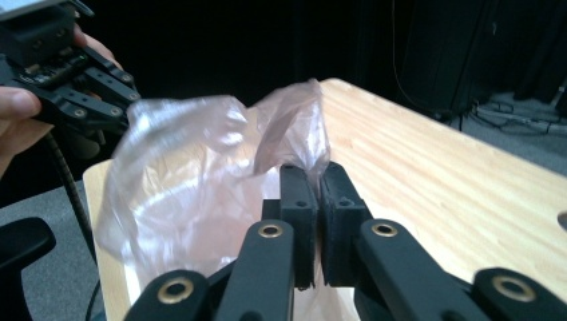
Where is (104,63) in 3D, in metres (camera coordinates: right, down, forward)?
(-0.143, -0.078, 0.233)

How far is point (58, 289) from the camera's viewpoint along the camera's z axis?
1.022 m

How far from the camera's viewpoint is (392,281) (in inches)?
2.21

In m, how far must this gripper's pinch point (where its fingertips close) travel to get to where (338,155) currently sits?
0.396

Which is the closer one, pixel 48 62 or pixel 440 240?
pixel 48 62

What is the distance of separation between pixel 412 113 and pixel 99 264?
59.1cm

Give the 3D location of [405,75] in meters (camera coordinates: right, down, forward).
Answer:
(0.650, -0.449, 1.534)

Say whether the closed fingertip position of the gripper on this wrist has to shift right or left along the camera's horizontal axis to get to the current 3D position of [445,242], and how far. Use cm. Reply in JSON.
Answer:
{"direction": "right", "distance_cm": 18.9}

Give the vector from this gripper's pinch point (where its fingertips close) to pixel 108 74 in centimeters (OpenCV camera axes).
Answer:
(-15.0, -7.6, 12.2)

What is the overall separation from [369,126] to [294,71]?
0.974 m

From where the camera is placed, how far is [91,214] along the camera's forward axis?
1.417ft

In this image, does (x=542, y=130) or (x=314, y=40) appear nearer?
(x=314, y=40)

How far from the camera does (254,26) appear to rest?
1230mm

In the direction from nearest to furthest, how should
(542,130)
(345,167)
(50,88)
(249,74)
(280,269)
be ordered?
(280,269)
(50,88)
(345,167)
(249,74)
(542,130)

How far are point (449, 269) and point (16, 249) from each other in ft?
1.737

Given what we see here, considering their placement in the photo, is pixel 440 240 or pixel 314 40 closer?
pixel 440 240

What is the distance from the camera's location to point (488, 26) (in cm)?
131.5

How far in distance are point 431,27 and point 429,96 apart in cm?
35.9

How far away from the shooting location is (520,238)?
349 mm

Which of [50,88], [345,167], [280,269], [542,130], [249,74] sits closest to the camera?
[280,269]

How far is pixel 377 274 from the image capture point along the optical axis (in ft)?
0.205

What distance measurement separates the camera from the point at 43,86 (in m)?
0.207

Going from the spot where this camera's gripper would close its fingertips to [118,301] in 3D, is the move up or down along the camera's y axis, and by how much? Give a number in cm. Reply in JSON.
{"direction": "down", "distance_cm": 15.2}

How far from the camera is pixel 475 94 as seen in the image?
1633mm

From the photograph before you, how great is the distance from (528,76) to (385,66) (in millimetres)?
995

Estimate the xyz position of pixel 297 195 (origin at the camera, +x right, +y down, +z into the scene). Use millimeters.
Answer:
(4, 11, 86)

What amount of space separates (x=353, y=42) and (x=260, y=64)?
19.95 inches
